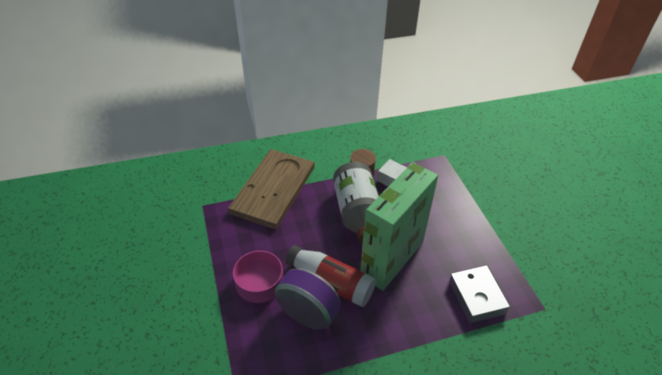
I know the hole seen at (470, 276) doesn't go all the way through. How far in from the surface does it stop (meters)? 0.009 m
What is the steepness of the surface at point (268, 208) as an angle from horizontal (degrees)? 0°
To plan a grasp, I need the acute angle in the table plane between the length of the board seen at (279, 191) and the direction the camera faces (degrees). 21°
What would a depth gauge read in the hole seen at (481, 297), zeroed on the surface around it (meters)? 0.004 m
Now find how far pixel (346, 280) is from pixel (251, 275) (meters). 0.142 m
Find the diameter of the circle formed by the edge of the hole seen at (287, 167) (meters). 0.043 m
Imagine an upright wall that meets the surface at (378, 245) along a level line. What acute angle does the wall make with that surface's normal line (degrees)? 90°
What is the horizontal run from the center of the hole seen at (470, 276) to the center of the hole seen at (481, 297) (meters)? 0.036 m
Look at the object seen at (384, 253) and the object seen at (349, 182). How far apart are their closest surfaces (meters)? 0.007 m
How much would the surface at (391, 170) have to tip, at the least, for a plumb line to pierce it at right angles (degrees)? 0°
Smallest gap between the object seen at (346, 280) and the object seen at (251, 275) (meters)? 0.008 m
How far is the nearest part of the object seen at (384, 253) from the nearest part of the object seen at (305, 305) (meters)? 0.073 m
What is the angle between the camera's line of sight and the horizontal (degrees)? 47°
